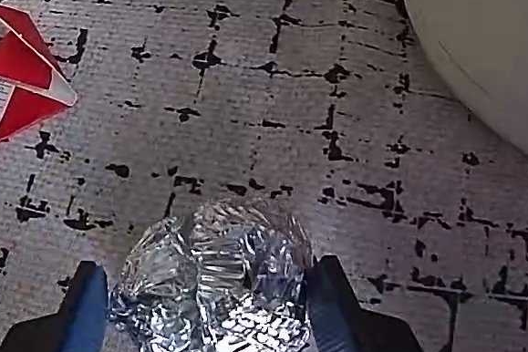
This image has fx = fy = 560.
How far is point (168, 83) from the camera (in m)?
0.180
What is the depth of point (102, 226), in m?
0.160
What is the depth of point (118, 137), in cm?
17.3
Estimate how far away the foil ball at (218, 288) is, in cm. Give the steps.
True size ~ 4.0 cm
Edge pixels: (116, 284), (303, 293)
Size in pixels = sqrt((303 - 116)**2 + (293 - 284)**2) = 187 px
Distance from the camera = focal length * true size / size in pixels = 560 * 4.0 / 187 = 12.0 cm
